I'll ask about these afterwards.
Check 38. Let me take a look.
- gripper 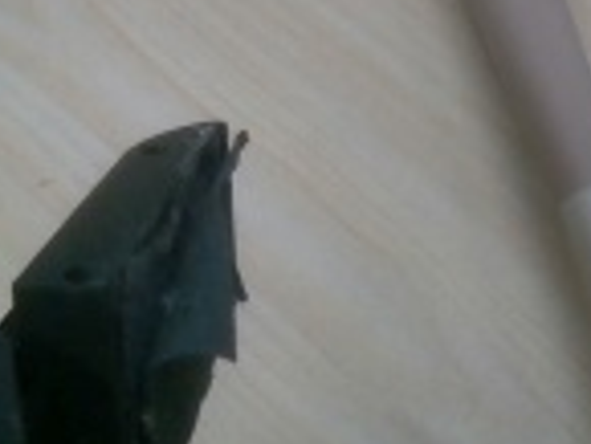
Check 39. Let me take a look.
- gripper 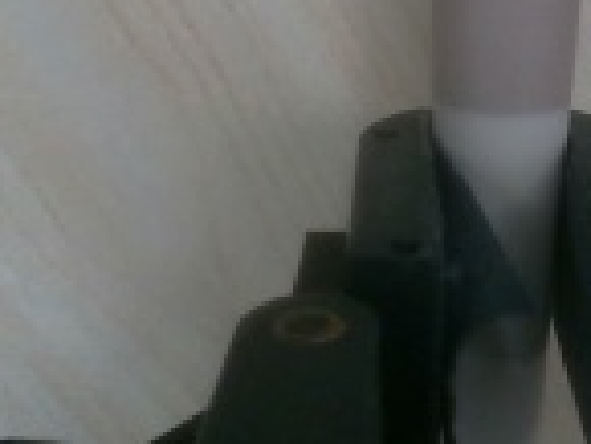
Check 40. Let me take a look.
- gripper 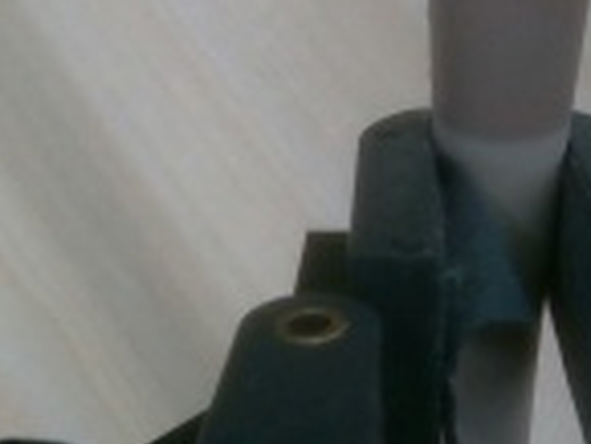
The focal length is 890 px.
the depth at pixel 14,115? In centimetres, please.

22 cm

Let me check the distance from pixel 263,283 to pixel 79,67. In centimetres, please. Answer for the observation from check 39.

4 cm

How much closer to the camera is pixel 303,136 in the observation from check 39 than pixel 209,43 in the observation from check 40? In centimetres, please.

11 cm

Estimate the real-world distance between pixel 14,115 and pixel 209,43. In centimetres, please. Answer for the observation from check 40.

5 cm

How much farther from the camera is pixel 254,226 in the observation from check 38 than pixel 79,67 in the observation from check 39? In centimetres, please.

6 cm

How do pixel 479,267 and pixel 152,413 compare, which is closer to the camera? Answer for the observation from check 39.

pixel 479,267

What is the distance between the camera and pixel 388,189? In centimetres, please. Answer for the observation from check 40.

8 cm

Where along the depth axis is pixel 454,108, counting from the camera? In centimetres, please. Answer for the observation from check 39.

9 cm

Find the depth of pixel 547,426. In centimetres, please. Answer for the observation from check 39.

11 cm

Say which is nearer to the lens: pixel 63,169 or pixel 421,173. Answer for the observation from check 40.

pixel 421,173

